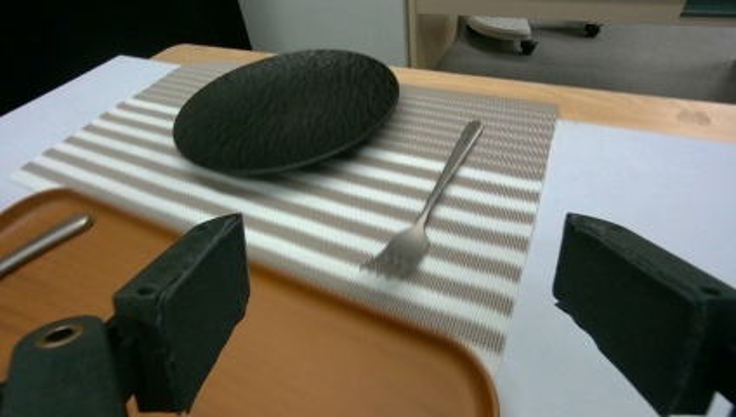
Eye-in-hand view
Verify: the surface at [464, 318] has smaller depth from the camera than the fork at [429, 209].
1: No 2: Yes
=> 2
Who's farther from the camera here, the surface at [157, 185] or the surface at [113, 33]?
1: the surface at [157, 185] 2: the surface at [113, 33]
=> 2
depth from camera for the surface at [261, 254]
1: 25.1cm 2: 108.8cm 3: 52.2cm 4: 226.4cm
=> 1
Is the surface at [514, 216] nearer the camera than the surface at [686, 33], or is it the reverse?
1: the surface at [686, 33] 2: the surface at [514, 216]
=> 2
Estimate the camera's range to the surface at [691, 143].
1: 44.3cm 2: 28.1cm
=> 2
